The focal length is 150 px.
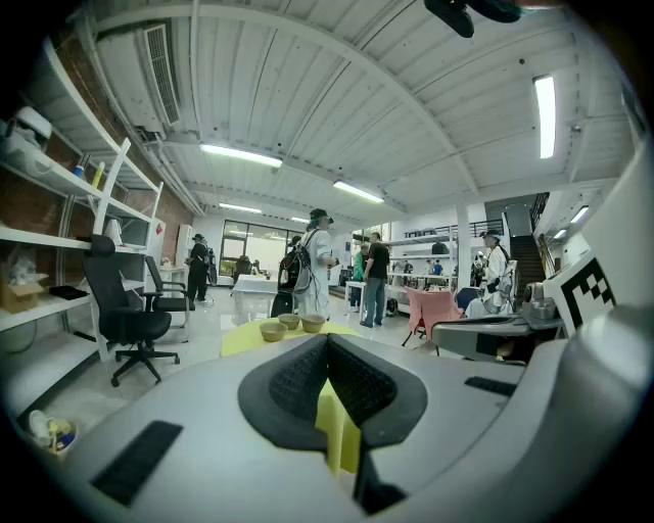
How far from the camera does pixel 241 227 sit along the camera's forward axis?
192.33 inches

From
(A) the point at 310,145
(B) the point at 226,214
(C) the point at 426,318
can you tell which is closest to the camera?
(C) the point at 426,318

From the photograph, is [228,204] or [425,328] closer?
[425,328]

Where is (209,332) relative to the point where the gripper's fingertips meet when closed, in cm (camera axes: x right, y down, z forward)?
(-166.8, 102.7, 167.3)

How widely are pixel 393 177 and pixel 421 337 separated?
3094 mm

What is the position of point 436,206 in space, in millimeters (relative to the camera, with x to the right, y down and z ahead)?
(2949, -1347, 3493)

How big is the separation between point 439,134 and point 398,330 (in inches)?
123.13

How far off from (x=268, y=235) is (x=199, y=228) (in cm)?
237.1

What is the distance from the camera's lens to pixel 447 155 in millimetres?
1889

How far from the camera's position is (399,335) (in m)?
2.31

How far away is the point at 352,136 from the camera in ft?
6.38

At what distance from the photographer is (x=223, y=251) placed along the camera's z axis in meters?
4.62

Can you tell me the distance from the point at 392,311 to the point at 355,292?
1045mm

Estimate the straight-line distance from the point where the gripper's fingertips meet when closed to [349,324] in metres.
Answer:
3.03

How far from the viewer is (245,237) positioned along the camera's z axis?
495.3 centimetres

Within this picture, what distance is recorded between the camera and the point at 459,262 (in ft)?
9.29

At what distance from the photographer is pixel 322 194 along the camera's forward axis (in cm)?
400.3

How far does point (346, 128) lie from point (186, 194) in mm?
3836

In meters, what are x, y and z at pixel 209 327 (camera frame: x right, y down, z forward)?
(-1.779, 1.079, 1.930)

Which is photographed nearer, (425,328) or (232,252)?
(425,328)

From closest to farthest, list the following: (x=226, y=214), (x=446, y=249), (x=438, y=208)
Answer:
(x=446, y=249) → (x=438, y=208) → (x=226, y=214)

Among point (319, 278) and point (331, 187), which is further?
point (331, 187)

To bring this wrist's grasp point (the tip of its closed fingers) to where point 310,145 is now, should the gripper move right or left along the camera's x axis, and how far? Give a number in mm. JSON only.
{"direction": "left", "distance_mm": 266}

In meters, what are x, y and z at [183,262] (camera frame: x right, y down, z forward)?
(-4.077, 0.134, 3.505)

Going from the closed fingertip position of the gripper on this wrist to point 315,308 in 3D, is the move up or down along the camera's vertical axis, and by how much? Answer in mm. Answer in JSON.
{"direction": "down", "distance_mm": 408}

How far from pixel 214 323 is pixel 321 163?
340.8 centimetres

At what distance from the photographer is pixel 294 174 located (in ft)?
10.10
